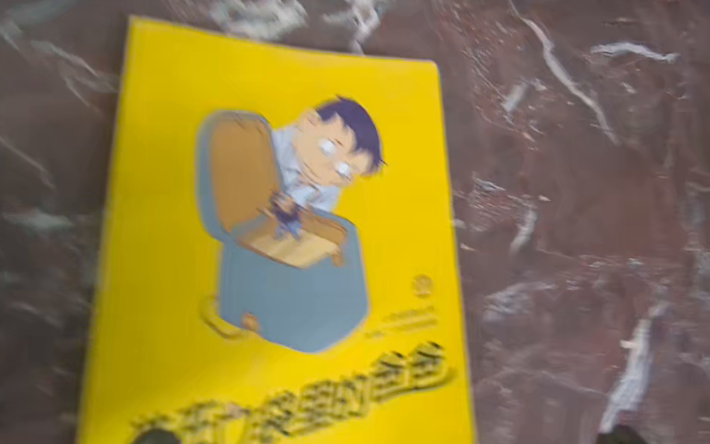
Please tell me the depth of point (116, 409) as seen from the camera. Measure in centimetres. 18.6 cm
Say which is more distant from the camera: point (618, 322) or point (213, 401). point (618, 322)
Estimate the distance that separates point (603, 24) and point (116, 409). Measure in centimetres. 42.3 cm
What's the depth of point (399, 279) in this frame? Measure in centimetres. 23.8 cm
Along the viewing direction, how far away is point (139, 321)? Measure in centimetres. 19.4 cm
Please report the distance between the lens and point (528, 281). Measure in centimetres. 29.6 cm
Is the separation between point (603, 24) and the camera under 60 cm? yes
